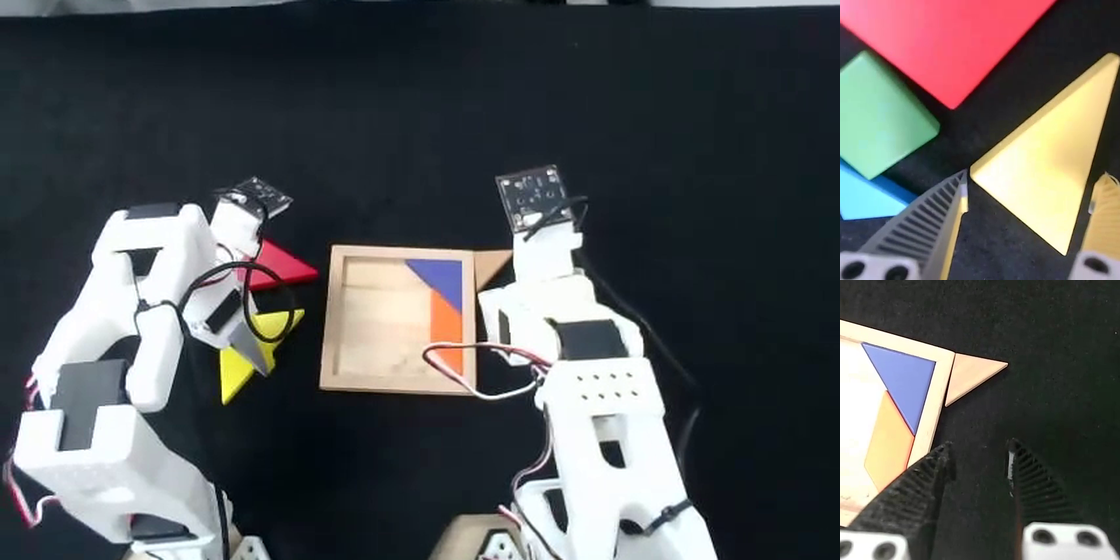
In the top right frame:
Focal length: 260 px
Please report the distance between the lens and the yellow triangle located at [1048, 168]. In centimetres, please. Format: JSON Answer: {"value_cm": 11.7}
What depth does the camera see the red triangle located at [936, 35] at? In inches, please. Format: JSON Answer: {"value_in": 3.4}
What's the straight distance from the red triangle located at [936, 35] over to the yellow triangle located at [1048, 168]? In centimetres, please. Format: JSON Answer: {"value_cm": 7.1}
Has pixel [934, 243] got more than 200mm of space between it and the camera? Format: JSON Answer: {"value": false}
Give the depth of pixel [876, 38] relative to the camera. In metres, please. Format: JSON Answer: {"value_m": 0.086}
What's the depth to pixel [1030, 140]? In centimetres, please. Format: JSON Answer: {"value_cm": 11.0}
